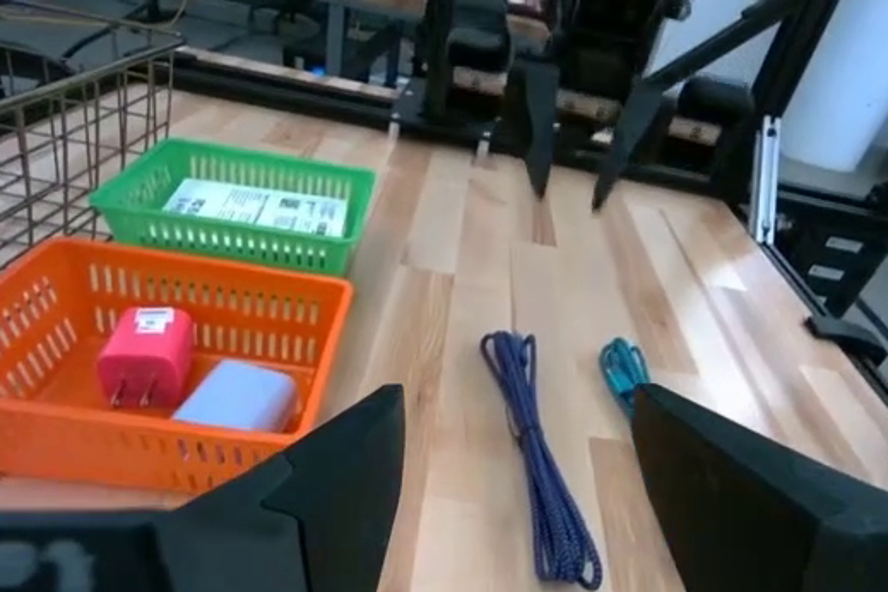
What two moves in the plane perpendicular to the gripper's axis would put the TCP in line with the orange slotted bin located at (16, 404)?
Shift 0.17 meters to the left and 0.04 meters down.
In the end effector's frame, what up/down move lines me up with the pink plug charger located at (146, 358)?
For the arm to point straight at the pink plug charger located at (146, 358), its up/down shift in the end effector's frame is 0.05 meters down.
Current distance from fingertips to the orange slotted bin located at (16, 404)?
Roughly 0.19 meters.
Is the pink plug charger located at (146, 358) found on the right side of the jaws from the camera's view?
Nope.
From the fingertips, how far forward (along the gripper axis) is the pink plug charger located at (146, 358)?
0.13 meters ahead.
